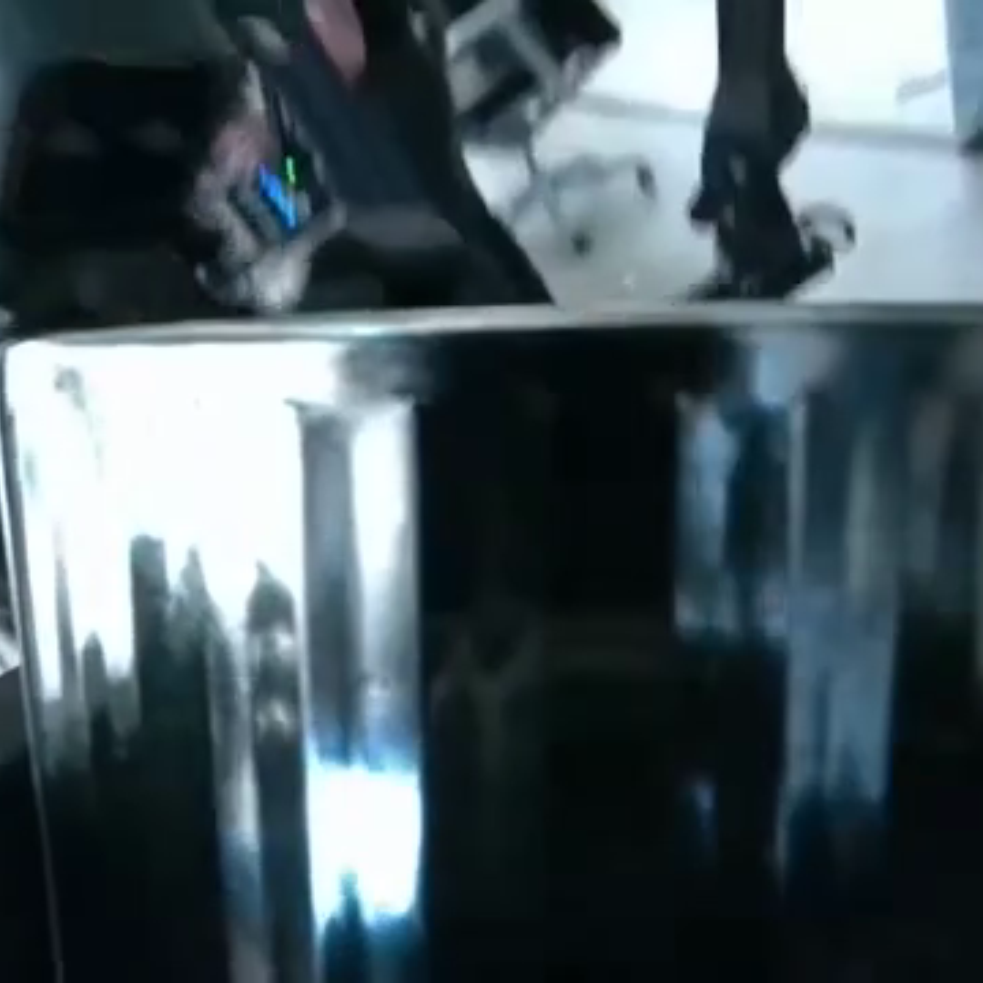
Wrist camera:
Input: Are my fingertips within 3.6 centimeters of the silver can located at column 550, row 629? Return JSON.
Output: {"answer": false}
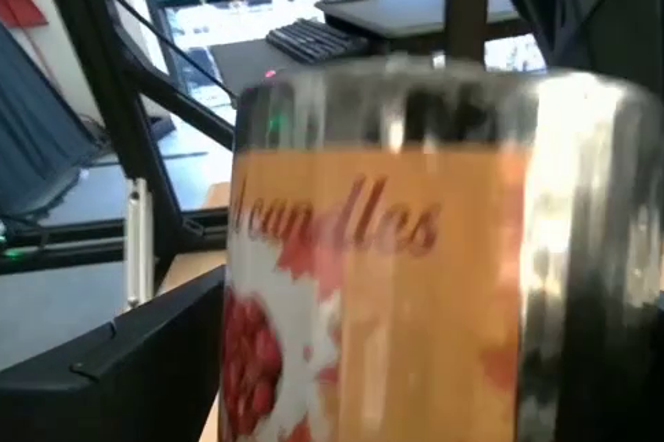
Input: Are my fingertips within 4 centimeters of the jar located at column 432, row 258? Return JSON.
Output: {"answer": false}
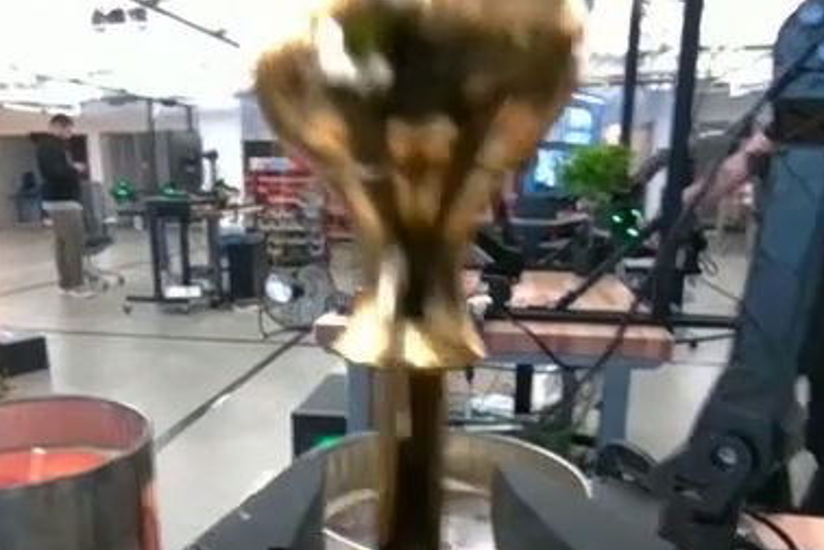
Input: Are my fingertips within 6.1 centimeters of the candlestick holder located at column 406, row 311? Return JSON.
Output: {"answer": true}
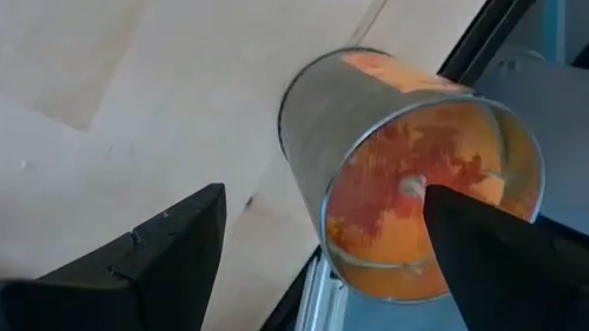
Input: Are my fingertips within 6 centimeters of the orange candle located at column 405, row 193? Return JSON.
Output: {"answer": true}
